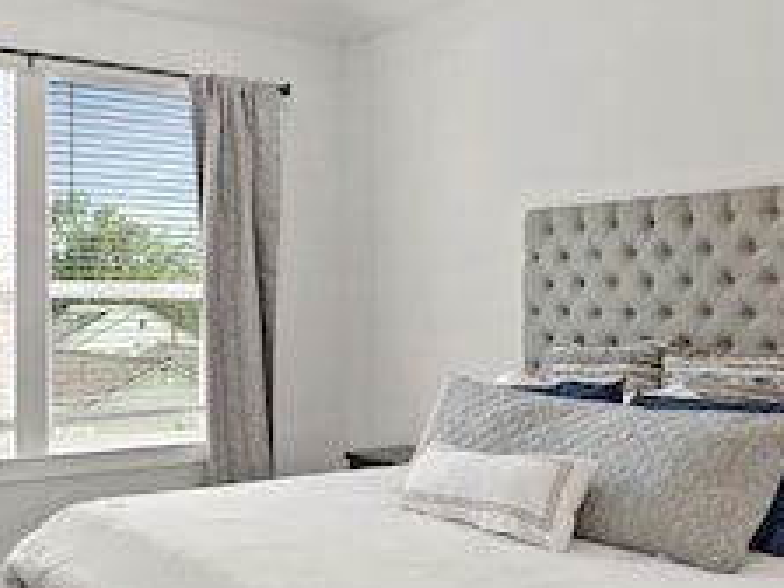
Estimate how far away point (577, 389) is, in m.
3.52
